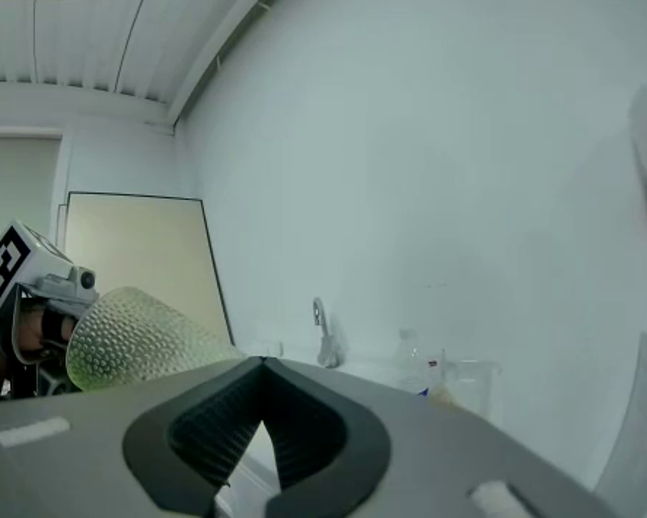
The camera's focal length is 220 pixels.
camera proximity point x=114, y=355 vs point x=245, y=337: point x=114, y=355
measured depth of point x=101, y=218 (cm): 85.4
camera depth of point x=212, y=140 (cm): 131.7
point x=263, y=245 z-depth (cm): 105.3
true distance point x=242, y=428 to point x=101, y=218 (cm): 148.7
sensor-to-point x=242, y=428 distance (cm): 8.3
